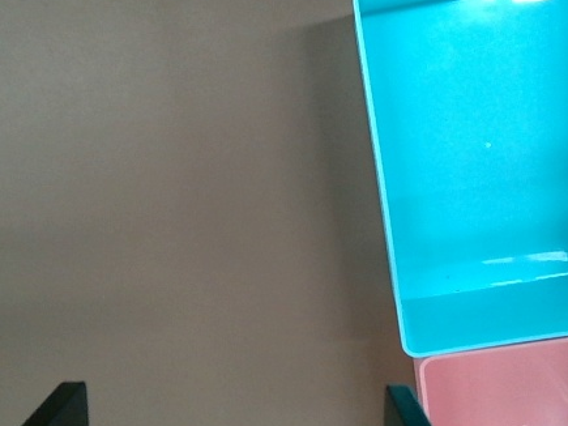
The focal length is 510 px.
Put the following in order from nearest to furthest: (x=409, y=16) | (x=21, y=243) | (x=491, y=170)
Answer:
(x=409, y=16) → (x=491, y=170) → (x=21, y=243)

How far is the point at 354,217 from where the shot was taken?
52.8 centimetres

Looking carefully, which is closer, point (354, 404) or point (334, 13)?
point (334, 13)

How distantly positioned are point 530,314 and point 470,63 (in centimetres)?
24.6

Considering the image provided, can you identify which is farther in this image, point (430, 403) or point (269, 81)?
point (430, 403)

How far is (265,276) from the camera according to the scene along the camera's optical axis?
54.7cm

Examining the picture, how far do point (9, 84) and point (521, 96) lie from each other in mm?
513

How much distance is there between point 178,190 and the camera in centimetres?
52.8

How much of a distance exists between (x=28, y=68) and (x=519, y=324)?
53.7cm

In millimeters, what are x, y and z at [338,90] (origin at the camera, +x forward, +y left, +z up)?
(498, -54, 120)

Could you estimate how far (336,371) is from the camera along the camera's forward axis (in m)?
0.57

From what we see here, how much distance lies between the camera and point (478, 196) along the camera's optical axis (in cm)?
52.0

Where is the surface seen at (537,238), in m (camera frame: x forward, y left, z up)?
(0.528, -0.263, -0.026)

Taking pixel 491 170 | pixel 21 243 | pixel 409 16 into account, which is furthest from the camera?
pixel 21 243

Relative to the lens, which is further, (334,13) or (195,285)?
(195,285)

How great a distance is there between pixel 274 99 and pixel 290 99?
1.6 cm

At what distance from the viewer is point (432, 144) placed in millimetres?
509

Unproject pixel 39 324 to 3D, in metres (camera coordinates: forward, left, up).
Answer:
(0.570, 0.280, -0.128)

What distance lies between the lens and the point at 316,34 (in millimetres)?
486

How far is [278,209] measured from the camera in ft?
1.74

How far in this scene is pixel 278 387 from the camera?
578 mm

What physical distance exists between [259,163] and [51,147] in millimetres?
218

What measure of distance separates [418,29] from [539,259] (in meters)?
0.27
